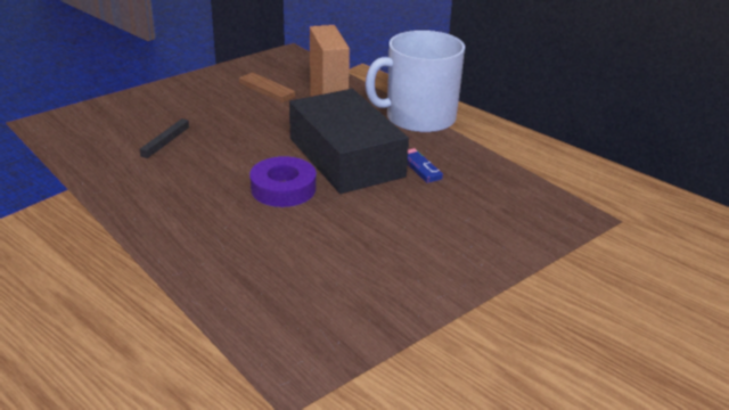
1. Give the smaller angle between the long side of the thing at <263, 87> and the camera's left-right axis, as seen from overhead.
about 42 deg
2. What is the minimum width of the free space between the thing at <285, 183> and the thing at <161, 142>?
about 13 cm
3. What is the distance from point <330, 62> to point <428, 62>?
about 11 cm
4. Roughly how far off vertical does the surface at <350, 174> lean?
about 0 deg
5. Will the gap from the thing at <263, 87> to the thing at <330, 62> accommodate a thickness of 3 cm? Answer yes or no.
no
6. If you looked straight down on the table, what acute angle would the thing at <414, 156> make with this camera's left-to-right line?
about 63 deg
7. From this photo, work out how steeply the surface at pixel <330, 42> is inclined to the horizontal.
about 0 deg
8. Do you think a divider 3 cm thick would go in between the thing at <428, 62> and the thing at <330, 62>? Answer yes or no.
no
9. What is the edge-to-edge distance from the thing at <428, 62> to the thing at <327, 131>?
about 2 cm
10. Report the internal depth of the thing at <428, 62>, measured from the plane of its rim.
about 9 cm
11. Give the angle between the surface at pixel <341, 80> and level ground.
about 90 deg
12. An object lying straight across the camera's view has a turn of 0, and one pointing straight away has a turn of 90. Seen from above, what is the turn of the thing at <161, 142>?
about 66 deg
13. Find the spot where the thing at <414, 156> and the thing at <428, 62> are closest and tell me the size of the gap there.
about 5 cm
